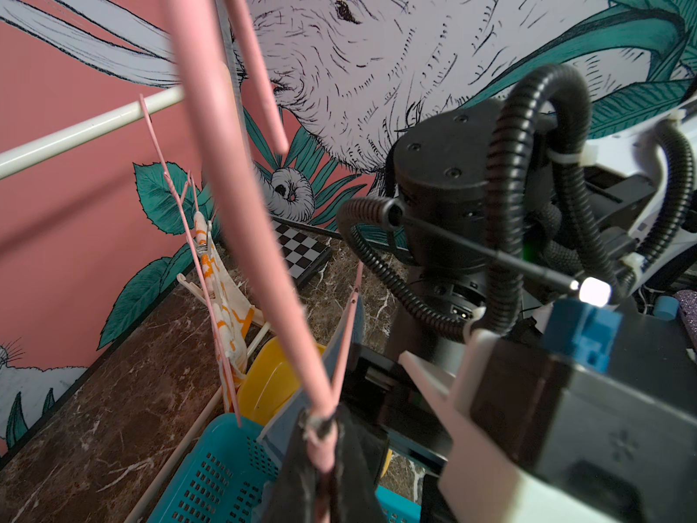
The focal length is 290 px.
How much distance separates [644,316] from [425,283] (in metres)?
0.75

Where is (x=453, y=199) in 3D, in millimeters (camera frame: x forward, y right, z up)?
(128, 43, 25)

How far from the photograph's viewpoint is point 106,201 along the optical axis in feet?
1.71

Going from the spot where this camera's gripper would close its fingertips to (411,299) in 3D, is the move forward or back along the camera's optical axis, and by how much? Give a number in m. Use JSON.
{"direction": "forward", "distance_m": 0.064}

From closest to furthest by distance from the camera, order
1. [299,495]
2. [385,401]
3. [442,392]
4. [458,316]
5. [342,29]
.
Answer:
[299,495]
[442,392]
[385,401]
[458,316]
[342,29]

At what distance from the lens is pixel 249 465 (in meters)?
0.43

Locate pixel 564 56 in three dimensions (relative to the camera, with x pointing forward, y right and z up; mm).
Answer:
(510, 348, 314)

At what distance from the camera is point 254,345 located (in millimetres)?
565

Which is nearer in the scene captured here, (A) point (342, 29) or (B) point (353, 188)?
(A) point (342, 29)

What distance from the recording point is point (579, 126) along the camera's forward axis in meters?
0.12

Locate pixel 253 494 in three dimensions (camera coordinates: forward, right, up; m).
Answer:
(0.423, -0.141, -0.320)

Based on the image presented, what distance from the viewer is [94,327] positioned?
552mm

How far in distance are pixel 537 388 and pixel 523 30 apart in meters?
0.62

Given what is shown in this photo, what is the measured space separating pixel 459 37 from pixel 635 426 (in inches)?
24.81

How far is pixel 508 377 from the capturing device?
8.1 cm

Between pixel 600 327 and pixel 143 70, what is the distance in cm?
75.7

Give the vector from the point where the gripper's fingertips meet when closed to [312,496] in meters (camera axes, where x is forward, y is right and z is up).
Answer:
(-0.032, 0.003, 0.001)

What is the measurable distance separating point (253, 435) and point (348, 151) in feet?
2.00

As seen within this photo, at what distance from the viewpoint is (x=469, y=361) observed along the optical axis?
9.7 cm

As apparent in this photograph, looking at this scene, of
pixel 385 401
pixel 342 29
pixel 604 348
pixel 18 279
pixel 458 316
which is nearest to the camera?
pixel 604 348

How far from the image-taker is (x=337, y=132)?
724 mm

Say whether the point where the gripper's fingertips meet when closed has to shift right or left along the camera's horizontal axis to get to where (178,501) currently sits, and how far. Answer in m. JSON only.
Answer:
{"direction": "left", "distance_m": 0.195}

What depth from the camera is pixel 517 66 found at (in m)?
0.53

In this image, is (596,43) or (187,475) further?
(596,43)

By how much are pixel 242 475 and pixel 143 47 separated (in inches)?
29.39

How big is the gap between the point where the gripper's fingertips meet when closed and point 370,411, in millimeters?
54
